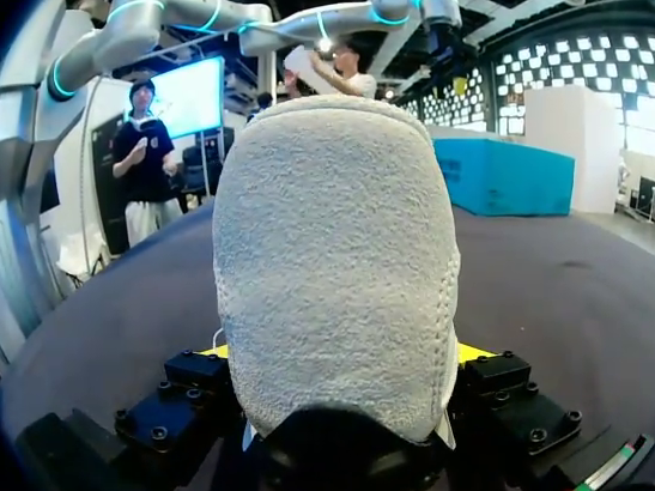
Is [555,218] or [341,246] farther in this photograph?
[555,218]

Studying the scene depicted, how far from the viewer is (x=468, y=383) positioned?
0.214 ft

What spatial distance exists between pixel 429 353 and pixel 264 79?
595.4 centimetres

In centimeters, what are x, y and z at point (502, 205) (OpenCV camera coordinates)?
(31.4, -7.5, 37.3)

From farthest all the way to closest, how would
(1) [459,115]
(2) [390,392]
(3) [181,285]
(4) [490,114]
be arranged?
(1) [459,115]
(4) [490,114]
(3) [181,285]
(2) [390,392]

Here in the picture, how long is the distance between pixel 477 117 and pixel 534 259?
6616 millimetres

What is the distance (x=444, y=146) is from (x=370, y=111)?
1.665ft

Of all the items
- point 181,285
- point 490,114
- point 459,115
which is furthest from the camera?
point 459,115

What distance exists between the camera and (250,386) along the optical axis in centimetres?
5.9

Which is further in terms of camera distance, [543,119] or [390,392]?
[543,119]

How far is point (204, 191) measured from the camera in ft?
10.401

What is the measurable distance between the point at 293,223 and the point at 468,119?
22.853 ft

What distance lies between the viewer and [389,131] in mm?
60

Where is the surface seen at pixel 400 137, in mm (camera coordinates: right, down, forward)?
(19, -29, 61)

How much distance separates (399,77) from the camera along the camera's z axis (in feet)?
19.109

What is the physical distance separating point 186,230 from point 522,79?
6.375m

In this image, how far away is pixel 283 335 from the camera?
2.24 inches

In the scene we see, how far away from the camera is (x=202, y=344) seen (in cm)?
15.1

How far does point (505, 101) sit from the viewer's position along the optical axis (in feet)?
13.097

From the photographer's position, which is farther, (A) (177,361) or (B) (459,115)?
(B) (459,115)

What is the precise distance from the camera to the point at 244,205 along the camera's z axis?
0.063 m

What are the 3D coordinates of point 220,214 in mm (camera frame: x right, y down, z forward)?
(-30, -9, 66)

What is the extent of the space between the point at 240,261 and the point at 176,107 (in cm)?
228.4
